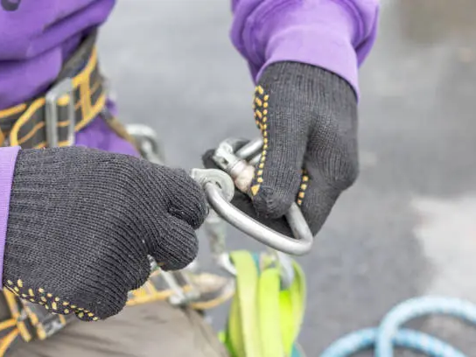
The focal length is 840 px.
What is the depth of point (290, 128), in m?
0.677
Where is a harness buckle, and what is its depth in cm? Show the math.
Position in the image: (57, 106)
Edge pixels: (57, 146), (64, 79)
Size in the image = √((64 − 57)² + (146 − 79)²) = 67 px
Physical size ≈ 5.9 cm
Depth = focal length × physical size ÷ size in the image = 840 × 5.9 ÷ 67 = 74.0 cm
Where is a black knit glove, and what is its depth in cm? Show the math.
Position in the image: (95, 227)
Edge pixels: (6, 250), (204, 199)
Size in the image = √((204 − 6)² + (250 − 199)²) = 204 px
Physical size ≈ 13.8 cm
Depth = focal length × physical size ÷ size in the image = 840 × 13.8 ÷ 204 = 56.8 cm
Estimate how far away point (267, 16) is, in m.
0.777
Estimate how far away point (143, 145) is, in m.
0.913
